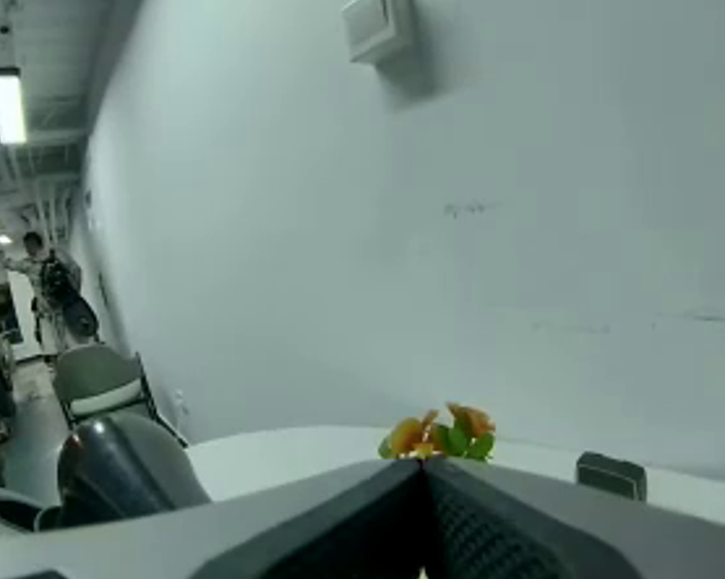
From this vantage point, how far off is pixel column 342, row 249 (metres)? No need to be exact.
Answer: Its depth is about 0.65 m.
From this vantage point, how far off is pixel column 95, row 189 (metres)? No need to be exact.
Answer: Its depth is about 2.69 m.
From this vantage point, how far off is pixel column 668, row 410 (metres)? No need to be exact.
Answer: Its depth is about 0.33 m.
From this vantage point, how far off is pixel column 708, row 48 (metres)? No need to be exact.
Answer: Its depth is about 0.22 m.
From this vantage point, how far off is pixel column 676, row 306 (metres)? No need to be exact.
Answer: Its depth is about 0.30 m.
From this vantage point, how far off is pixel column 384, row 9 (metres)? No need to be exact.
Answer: Its depth is about 0.42 m.
